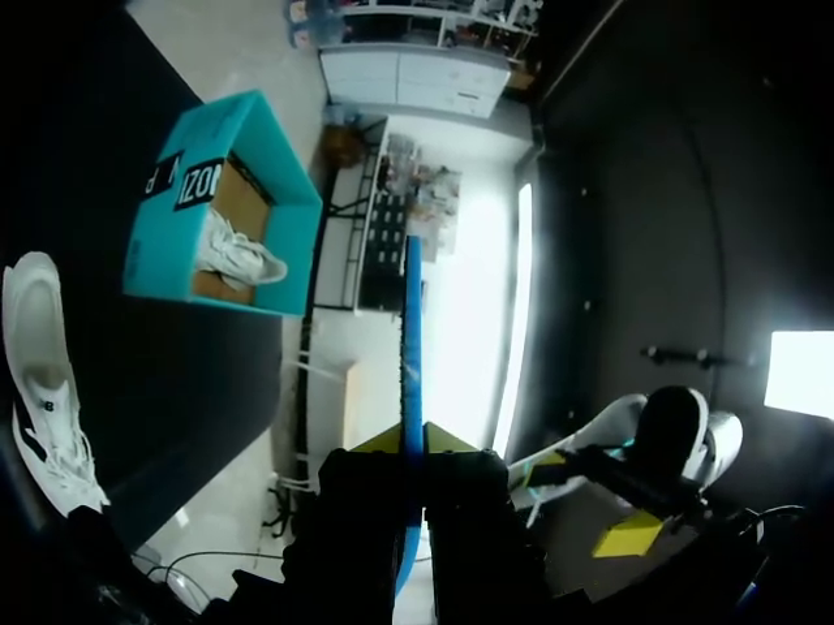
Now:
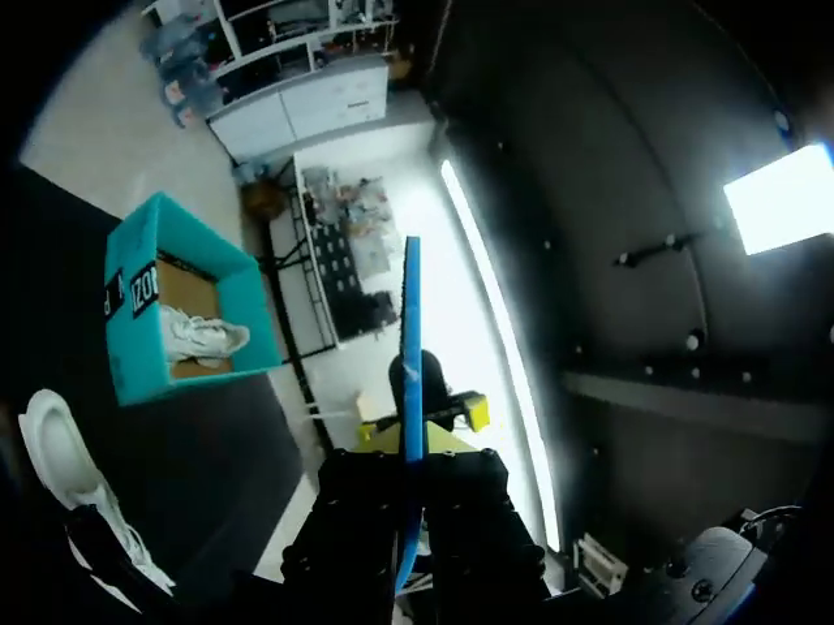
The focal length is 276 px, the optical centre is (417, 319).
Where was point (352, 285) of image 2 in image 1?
[393, 261]
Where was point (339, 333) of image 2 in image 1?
[360, 300]
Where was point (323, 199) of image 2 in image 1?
[399, 169]
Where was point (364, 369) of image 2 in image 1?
[368, 342]
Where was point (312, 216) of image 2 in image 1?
[382, 181]
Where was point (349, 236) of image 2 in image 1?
[410, 214]
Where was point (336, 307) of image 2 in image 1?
[369, 275]
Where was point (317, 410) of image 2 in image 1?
[306, 360]
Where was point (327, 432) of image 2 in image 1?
[307, 384]
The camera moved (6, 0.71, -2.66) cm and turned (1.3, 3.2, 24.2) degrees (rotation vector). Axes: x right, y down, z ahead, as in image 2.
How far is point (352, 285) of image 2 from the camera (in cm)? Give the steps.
Match in image 1: (393, 261)
Lens distortion: small
Without the rotation = (393, 261) rotated by (-1.3, -3.2, -24.2) degrees = (357, 285)
Disparity in x = 357 - 352 = 5 px, too small to triangulate
Estimated depth: about 279.5 cm
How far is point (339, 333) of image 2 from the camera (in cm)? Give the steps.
Match in image 1: (360, 300)
Lens distortion: small
Without the rotation = (360, 300) rotated by (-1.3, -3.2, -24.2) degrees = (343, 334)
Disparity in x = 343 - 339 = 4 px, too small to triangulate
Estimated depth: about 273.7 cm
